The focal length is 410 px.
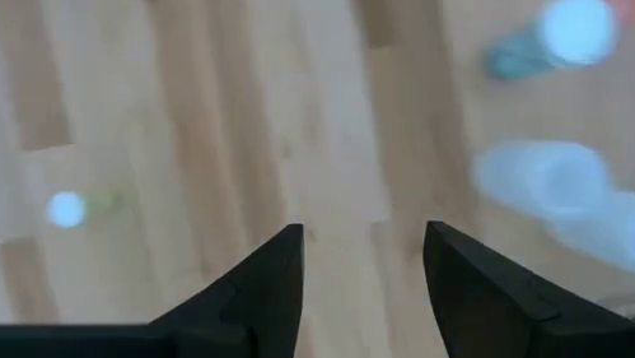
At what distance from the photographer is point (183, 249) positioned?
37.4cm

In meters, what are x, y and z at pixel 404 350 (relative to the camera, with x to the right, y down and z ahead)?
(0.080, 0.158, 0.381)

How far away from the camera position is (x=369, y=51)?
35.6 cm

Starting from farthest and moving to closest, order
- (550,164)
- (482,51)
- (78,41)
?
1. (78,41)
2. (482,51)
3. (550,164)

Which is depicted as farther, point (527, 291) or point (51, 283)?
point (51, 283)

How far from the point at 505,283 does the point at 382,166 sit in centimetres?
29.7

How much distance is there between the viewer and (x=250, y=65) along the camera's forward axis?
359 mm

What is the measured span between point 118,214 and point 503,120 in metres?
0.323

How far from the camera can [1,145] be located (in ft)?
1.206

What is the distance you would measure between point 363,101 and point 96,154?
241 mm

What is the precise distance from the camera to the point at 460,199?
0.367 m

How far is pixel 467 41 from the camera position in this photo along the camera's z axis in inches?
8.28

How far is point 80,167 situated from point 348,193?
23.8cm

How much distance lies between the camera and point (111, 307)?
1.246 ft

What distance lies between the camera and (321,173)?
1.202 feet

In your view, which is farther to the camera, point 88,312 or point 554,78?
point 88,312

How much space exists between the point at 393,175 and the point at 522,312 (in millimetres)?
307

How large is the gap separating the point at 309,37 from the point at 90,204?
244 mm

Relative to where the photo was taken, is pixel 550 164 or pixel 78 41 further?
pixel 78 41

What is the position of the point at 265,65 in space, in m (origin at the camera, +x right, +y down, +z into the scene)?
(-0.045, -0.099, 0.359)

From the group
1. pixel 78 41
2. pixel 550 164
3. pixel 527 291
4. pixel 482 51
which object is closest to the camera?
pixel 527 291

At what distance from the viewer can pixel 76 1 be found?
356 millimetres

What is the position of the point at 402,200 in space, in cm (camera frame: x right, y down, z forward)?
(7.6, 1.9, 36.8)
